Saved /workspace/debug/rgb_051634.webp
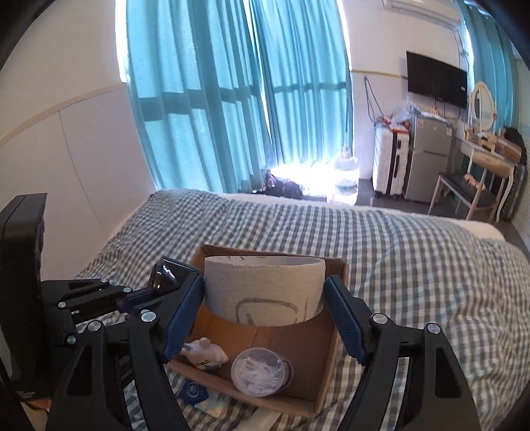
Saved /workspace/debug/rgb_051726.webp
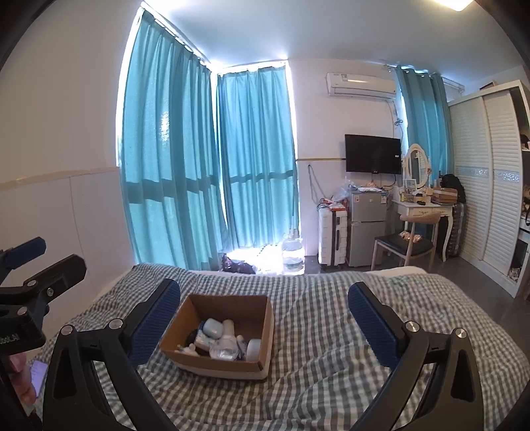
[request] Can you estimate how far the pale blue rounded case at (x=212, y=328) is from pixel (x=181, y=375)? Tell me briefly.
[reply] Estimated: 6.0 inches.
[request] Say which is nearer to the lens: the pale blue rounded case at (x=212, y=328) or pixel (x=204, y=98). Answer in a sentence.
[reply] That's the pale blue rounded case at (x=212, y=328).
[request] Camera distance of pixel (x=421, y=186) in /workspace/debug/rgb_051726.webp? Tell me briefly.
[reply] 75.5 inches.
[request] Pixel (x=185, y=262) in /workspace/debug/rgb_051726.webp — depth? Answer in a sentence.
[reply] It's about 63.8 inches away.
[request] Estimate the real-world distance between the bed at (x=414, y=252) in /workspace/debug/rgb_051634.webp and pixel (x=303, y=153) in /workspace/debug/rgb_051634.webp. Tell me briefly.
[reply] Roughly 84.7 inches.
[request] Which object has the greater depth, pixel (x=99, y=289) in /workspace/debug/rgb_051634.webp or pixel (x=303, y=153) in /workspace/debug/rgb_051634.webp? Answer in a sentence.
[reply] I think pixel (x=303, y=153) in /workspace/debug/rgb_051634.webp.
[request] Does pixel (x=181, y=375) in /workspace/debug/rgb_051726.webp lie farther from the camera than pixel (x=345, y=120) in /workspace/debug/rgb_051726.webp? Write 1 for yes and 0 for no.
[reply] 0
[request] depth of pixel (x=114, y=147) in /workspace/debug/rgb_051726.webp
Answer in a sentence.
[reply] The camera is 31.7 inches from pixel (x=114, y=147) in /workspace/debug/rgb_051726.webp.
